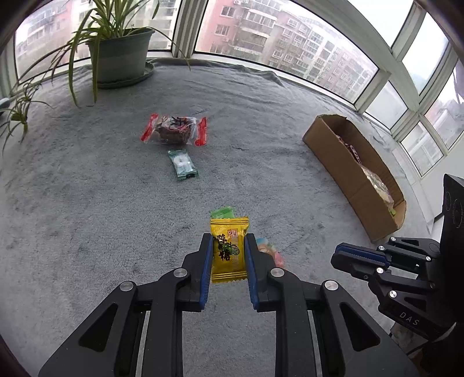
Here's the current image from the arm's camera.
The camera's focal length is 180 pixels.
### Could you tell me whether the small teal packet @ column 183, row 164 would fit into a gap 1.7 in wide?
yes

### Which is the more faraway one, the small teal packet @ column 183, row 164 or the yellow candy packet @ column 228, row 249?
the small teal packet

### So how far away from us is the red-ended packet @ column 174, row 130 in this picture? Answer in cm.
about 20.7 cm

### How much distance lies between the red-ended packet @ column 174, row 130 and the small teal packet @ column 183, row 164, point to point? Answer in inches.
about 1.8 in

